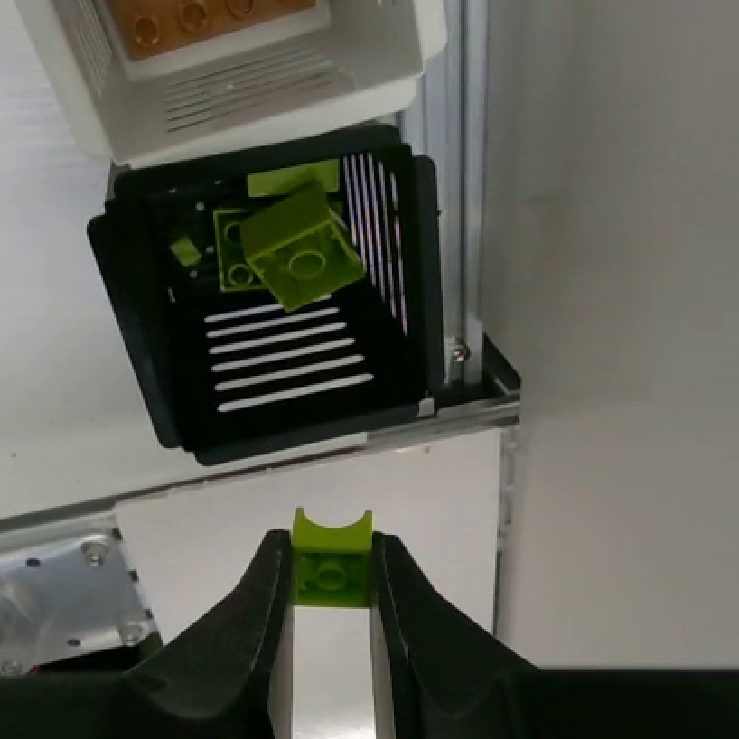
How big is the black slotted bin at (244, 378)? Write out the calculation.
Real size ≈ 8.5 cm
Edges: (119, 327), (437, 268)
Size in pixels = √((437 − 119)² + (327 − 268)²) = 323 px
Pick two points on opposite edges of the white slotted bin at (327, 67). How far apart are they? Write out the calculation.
Real size ≈ 8.0 cm
Edges: (53, 83), (416, 83)
Size in pixels = 416 − 53 = 363 px
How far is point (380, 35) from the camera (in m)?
0.186
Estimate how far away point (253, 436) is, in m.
0.212
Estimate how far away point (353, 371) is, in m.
0.235
